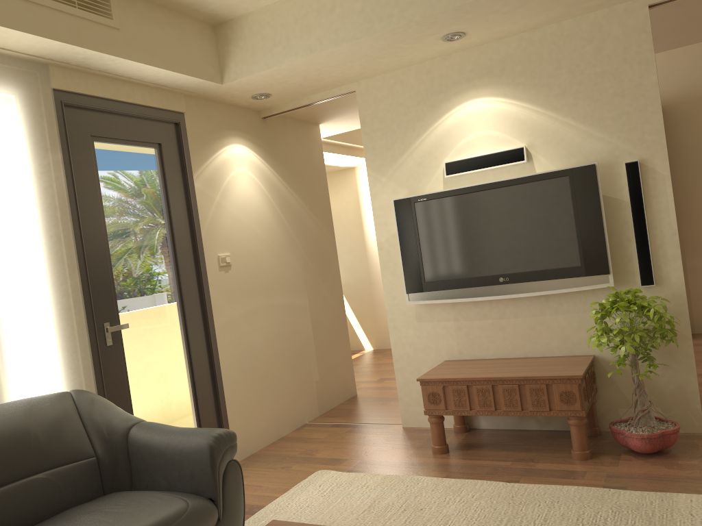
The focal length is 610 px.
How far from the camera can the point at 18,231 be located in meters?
3.05

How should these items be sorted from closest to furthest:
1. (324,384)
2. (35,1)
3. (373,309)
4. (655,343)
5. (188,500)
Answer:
1. (188,500)
2. (35,1)
3. (655,343)
4. (324,384)
5. (373,309)

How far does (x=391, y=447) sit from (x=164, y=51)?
2.94 meters

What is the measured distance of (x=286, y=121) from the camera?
530cm

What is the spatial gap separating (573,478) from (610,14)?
2.70 m

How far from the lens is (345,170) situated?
830cm

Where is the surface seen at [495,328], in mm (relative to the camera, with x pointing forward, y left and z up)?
(4157, -991, -448)

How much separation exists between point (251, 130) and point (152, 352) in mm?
1983

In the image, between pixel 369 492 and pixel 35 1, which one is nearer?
pixel 35 1

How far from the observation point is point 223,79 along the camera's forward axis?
162 inches

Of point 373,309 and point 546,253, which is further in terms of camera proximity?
point 373,309

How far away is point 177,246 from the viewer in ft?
13.2

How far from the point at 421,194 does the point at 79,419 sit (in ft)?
8.35

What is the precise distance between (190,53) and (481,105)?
1931mm

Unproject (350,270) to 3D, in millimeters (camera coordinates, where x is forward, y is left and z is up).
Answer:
(8382, 5, -99)

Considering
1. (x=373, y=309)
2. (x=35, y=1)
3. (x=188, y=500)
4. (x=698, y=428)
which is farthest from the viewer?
(x=373, y=309)

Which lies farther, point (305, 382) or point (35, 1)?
point (305, 382)

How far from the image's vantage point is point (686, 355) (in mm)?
3613

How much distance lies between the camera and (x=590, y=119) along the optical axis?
148 inches

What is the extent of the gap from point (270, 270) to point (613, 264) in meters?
2.52

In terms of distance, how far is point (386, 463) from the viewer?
384cm

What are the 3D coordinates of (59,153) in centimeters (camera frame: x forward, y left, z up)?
(330, 158, 59)

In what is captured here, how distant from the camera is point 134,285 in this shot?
3.73 meters
